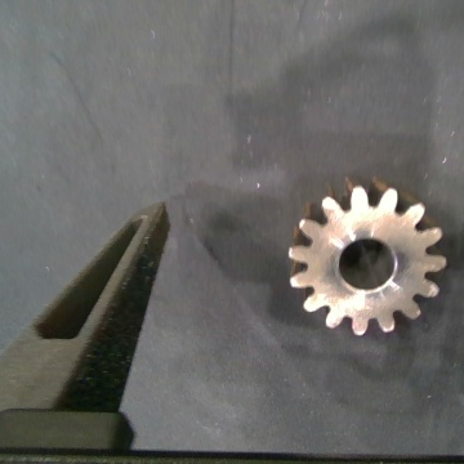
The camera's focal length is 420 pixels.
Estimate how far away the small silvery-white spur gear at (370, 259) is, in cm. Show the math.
Actual span ≈ 4.0 cm
Edges: (302, 263), (440, 256)
Span in the image = √((440 − 302)² + (263 − 256)²) = 138 px
Depth = focal length × actual span ÷ span in the image = 420 × 4.0 ÷ 138 = 12.2 cm
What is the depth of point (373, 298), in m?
0.124
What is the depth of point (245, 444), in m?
0.164
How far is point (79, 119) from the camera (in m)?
0.134
